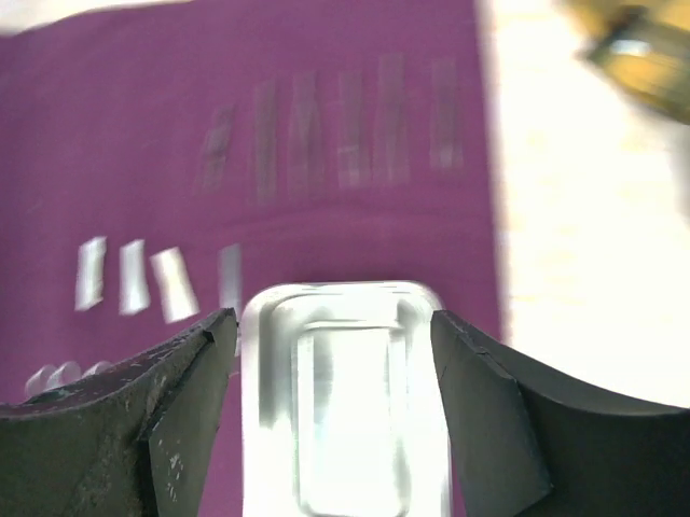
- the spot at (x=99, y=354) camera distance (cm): 43
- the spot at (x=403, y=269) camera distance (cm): 39
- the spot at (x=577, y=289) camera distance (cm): 36
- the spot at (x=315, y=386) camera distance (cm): 39
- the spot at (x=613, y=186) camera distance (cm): 37
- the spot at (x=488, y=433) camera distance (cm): 9
